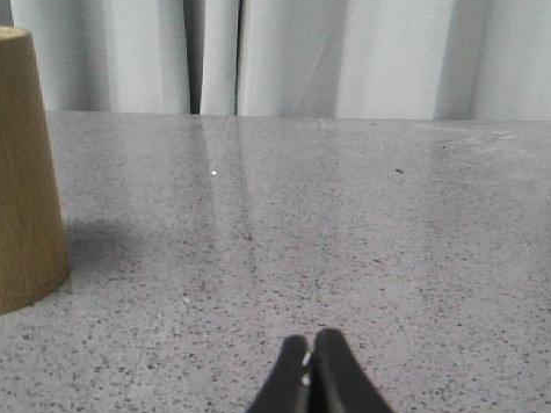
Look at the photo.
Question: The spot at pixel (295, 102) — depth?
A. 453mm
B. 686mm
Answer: B. 686mm

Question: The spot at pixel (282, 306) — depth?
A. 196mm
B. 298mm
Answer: B. 298mm

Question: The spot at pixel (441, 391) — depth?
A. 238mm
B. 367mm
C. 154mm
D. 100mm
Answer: A. 238mm

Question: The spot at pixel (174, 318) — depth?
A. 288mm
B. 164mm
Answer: A. 288mm

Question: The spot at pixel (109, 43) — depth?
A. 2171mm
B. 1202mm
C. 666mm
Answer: C. 666mm

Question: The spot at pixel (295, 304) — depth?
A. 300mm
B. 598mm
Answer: A. 300mm

